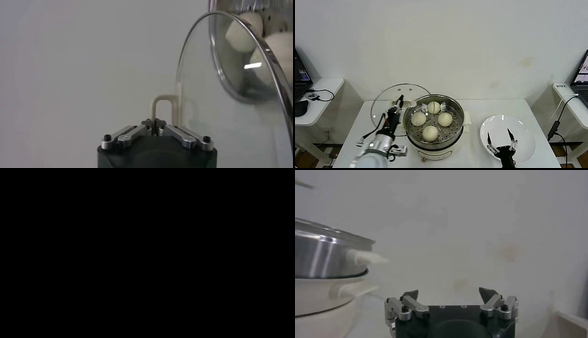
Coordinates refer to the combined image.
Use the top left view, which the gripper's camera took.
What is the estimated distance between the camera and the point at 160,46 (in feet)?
1.744

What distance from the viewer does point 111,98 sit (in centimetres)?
54.5

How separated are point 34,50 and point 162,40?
472 millimetres

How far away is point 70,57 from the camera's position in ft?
1.801

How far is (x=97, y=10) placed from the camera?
0.542 m

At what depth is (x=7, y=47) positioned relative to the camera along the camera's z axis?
21.70 inches

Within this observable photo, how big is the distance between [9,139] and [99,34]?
523 mm

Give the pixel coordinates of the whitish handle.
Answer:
(164, 107)

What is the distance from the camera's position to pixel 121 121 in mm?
544

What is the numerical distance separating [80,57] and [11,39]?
0.264m

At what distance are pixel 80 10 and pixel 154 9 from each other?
0.271m

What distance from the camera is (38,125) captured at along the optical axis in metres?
0.558

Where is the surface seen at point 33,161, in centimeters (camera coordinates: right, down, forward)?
(-42.7, 28.8, 56.0)

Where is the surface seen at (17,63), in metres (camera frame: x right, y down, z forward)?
(-0.482, -0.078, 0.552)

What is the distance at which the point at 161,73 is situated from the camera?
530 mm
